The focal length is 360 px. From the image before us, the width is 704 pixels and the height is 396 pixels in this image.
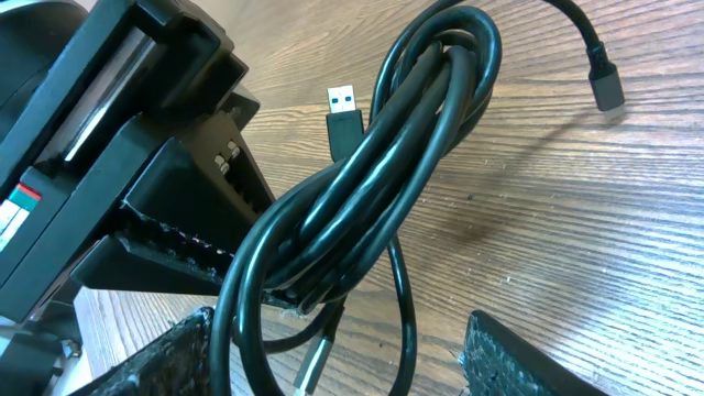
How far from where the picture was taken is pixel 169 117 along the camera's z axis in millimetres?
100

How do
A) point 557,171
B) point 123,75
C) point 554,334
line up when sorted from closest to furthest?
point 123,75 → point 554,334 → point 557,171

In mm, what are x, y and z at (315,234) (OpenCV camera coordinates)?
(-9, 10, 94)

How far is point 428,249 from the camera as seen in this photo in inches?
9.01

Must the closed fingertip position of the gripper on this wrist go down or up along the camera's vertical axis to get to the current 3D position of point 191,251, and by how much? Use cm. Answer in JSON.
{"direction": "up", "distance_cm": 1.8}

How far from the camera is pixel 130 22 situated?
7.8cm

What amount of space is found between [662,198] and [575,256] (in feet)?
0.145

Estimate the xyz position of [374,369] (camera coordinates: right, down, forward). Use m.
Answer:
(0.015, 0.105, 0.217)

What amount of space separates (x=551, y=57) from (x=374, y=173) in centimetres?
20.5

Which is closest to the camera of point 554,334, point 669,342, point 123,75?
point 123,75

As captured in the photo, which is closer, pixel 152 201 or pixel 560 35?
pixel 152 201

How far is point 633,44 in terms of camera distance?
0.198m

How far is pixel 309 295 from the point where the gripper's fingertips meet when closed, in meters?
0.018

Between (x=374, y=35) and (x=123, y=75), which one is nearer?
(x=123, y=75)

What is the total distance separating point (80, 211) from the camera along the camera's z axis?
3.47 inches

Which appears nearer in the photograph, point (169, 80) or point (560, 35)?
point (169, 80)

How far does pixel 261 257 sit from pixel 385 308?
6.42 inches

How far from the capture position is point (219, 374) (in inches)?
3.15

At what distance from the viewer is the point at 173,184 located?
9.0 cm

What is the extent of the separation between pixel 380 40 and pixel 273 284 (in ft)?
1.138

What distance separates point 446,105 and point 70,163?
3.76 inches

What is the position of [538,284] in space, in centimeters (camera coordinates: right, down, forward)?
(9.5, 4.4, 17.8)

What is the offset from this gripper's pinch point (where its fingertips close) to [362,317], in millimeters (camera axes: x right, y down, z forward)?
(9, 46, 145)

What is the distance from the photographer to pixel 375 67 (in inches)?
14.33

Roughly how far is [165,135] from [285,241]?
40 mm

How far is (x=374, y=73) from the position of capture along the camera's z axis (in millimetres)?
361

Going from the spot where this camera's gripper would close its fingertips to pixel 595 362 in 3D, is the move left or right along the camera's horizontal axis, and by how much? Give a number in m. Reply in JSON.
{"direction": "right", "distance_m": 0.105}
